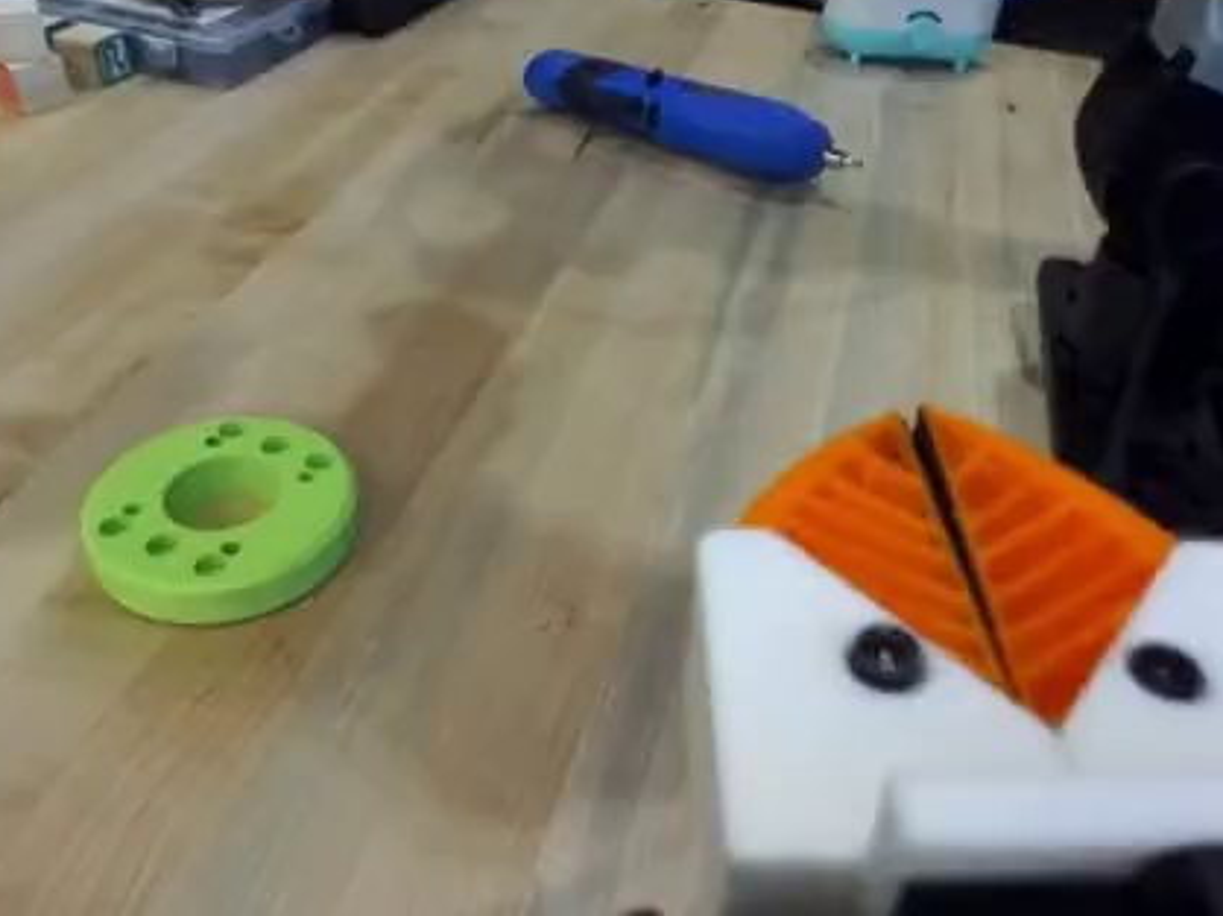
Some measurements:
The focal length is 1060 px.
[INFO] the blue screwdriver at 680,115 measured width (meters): 0.043
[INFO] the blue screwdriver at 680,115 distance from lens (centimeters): 63.7
